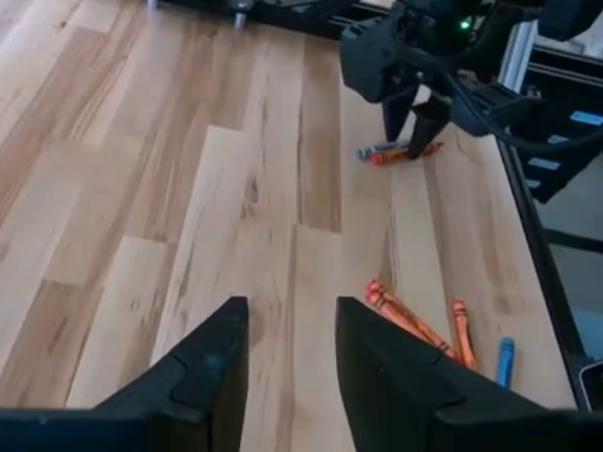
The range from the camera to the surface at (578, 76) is 24.6 inches.
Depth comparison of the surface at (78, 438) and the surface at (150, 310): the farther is the surface at (150, 310).
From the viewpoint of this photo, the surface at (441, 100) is 15.7 inches away.
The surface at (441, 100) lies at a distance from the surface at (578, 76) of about 13.3 inches.
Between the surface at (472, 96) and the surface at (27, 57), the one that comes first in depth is the surface at (472, 96).
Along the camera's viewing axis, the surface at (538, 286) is 16.7 inches out.
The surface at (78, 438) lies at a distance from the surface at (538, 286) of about 17.8 inches.
